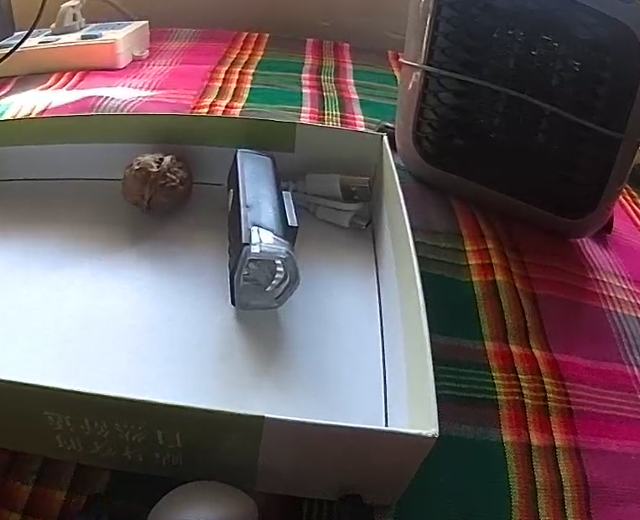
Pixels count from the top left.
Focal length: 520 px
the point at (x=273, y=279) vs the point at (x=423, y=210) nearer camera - The point at (x=273, y=279)
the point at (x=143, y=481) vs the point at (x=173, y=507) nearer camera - The point at (x=173, y=507)
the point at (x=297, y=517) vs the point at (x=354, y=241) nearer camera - The point at (x=297, y=517)
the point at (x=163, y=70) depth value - 37.7 cm
